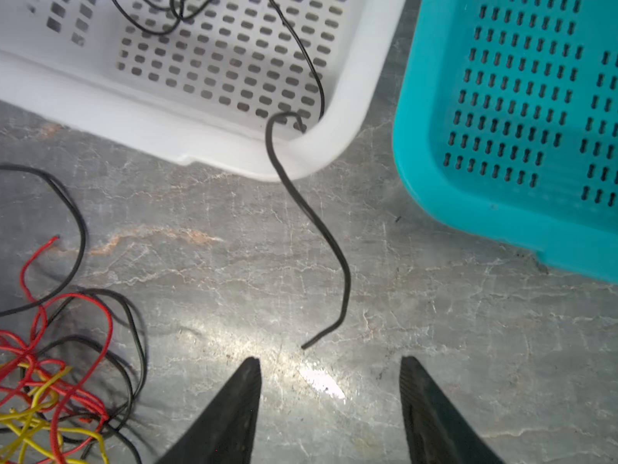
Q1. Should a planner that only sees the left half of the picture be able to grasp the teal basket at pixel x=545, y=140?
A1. No

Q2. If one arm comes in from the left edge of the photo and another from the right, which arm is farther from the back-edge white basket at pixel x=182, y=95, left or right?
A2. Right

